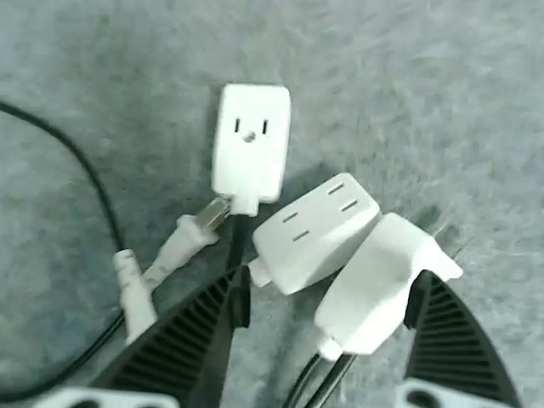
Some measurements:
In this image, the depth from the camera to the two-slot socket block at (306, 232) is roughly 151 millimeters.
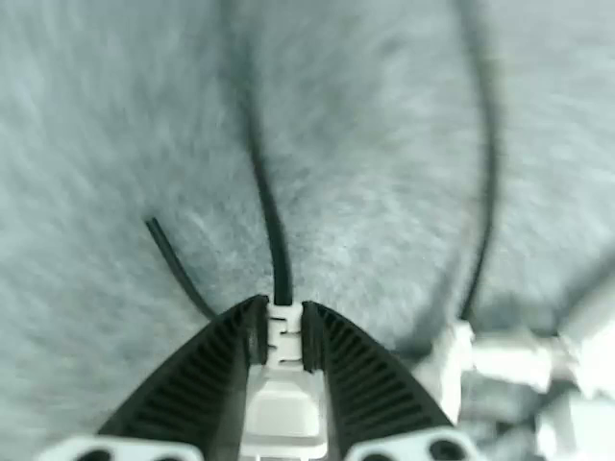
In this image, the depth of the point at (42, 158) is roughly 147 millimeters.
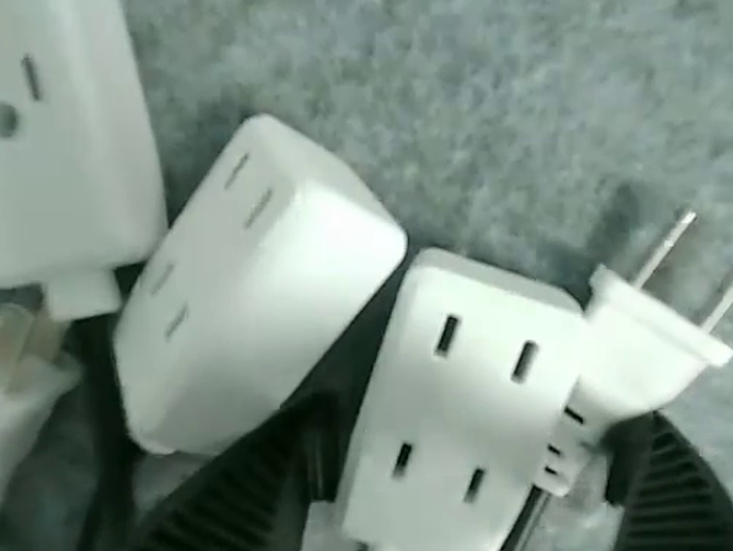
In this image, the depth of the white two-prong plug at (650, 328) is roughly 103 millimeters.
